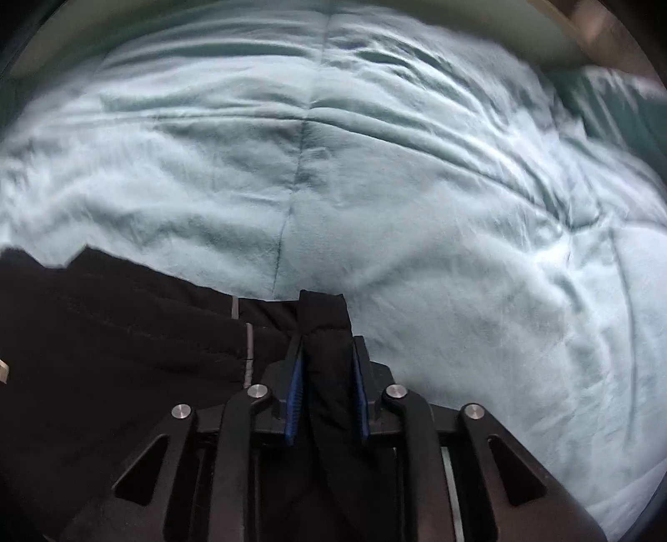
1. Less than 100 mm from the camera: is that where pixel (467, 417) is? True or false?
True.
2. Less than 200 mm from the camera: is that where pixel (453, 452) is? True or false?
True.
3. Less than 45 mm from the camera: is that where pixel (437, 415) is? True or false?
False.
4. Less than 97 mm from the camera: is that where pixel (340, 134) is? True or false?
False.
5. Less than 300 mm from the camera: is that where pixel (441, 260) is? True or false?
True.
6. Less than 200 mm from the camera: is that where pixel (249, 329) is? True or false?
True.
